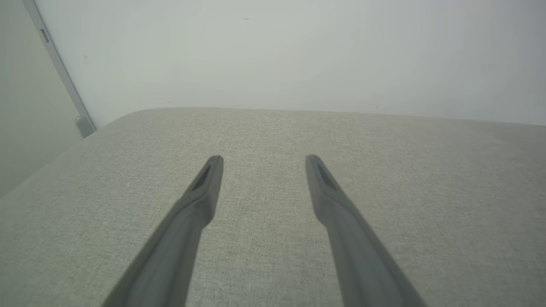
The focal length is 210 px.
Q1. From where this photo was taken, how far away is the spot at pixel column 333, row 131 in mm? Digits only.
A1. 348

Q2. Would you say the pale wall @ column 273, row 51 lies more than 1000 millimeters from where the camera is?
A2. No

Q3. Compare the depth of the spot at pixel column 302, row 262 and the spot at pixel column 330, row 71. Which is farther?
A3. spot at pixel column 330, row 71

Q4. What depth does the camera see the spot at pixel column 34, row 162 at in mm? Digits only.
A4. 584

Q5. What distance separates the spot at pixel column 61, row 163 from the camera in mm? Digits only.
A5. 309

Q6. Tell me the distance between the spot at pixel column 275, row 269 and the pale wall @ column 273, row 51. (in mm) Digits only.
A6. 525

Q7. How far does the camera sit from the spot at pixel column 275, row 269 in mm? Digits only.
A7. 170

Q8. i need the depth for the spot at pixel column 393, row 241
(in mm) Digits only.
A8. 185

